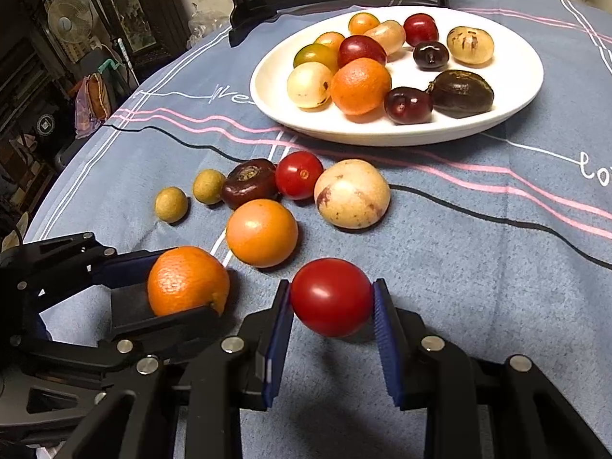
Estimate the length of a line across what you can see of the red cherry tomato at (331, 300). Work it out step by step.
Real size ≈ 3.1 cm
Edge pixels: (326, 336), (337, 258)
Size in pixels = sqrt((337 - 326)^2 + (336 - 258)^2) = 79 px
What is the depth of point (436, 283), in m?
0.14
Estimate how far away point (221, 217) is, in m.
0.20
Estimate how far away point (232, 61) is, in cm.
35.8
